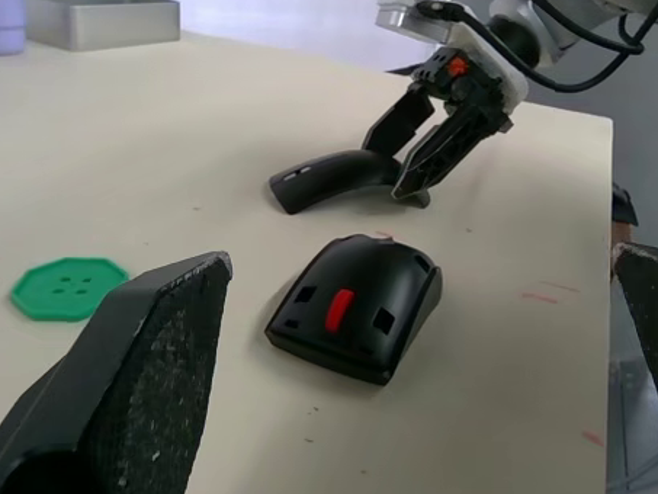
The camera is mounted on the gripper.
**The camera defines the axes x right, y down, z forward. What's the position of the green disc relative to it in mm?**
(-140, 36, 258)

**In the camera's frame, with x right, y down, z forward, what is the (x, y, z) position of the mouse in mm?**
(-7, 42, 240)

